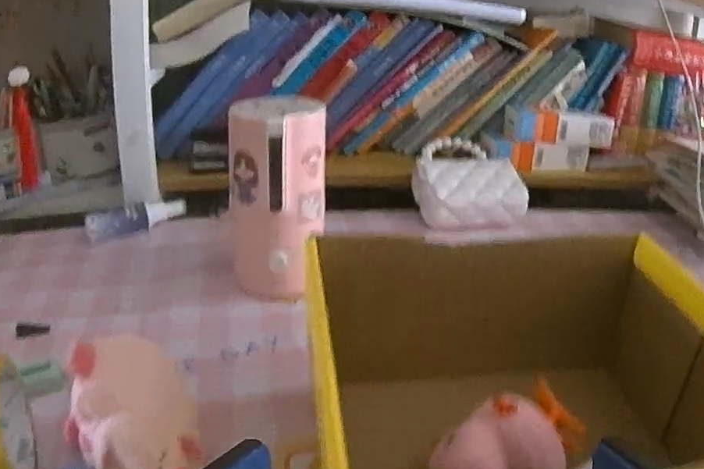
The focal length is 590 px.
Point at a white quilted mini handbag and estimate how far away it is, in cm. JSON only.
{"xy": [468, 186], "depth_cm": 65.0}
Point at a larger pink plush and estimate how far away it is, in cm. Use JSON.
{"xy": [133, 412], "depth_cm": 27.7}
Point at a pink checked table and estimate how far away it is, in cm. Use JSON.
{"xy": [246, 349], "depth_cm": 43.5}
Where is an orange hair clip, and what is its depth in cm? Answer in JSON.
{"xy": [558, 412], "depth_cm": 34.1}
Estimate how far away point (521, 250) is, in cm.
38.5
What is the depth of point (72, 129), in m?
0.662
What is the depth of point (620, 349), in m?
0.435
